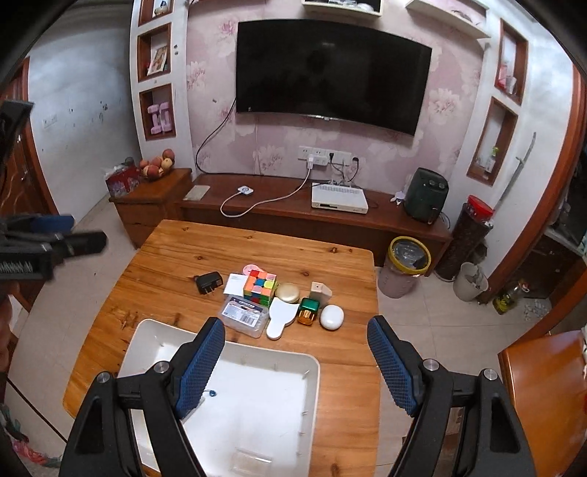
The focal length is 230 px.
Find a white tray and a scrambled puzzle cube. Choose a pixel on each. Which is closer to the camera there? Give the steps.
White tray: at (261, 413), depth ~ 31.0 cm
Scrambled puzzle cube: at (261, 284), depth ~ 43.3 cm
Comparison: 31.0 < 43.3
Closer: white tray
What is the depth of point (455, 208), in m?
1.303
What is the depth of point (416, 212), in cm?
121.7
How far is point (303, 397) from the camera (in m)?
0.335
